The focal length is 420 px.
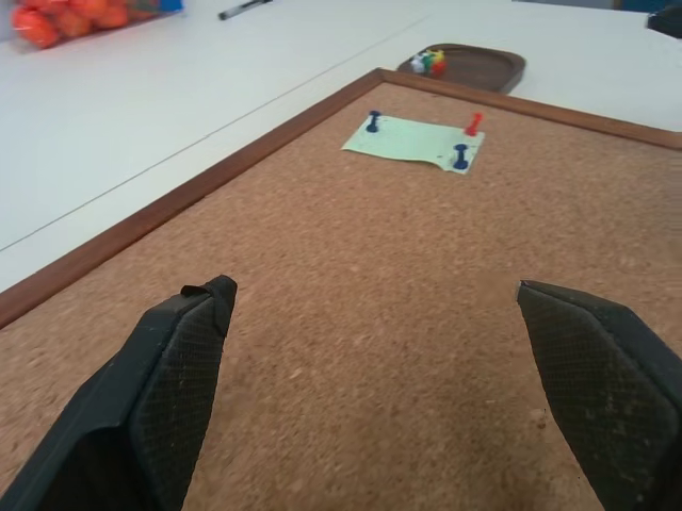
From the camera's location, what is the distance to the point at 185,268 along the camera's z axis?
18.6 centimetres

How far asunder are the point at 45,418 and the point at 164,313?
3.86 inches

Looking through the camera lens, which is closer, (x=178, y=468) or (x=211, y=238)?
(x=178, y=468)

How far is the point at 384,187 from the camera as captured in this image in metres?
0.224

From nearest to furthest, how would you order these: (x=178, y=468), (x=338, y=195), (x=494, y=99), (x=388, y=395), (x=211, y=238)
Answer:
1. (x=178, y=468)
2. (x=388, y=395)
3. (x=211, y=238)
4. (x=338, y=195)
5. (x=494, y=99)

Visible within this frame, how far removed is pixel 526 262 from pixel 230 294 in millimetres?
132

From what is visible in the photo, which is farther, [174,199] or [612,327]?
[174,199]

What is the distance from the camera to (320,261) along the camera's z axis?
0.609 feet

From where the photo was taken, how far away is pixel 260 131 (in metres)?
0.305

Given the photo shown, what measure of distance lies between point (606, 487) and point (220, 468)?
10.0 centimetres

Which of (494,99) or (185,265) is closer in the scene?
(185,265)

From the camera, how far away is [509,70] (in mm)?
333

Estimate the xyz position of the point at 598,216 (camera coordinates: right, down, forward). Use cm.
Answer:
(12.2, -2.0, 20.0)

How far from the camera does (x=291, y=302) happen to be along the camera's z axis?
6.66 inches

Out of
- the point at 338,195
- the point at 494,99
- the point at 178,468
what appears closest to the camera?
the point at 178,468

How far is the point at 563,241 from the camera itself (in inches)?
7.42

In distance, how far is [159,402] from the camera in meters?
0.065

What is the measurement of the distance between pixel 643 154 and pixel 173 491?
27.8cm

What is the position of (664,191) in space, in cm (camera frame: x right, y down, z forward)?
(16.3, -3.5, 21.2)

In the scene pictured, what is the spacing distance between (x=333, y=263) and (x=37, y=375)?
118mm

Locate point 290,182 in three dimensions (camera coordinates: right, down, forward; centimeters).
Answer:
(-2.8, -4.2, 23.2)

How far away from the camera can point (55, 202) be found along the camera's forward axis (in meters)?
0.246

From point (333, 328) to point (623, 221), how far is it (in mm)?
147
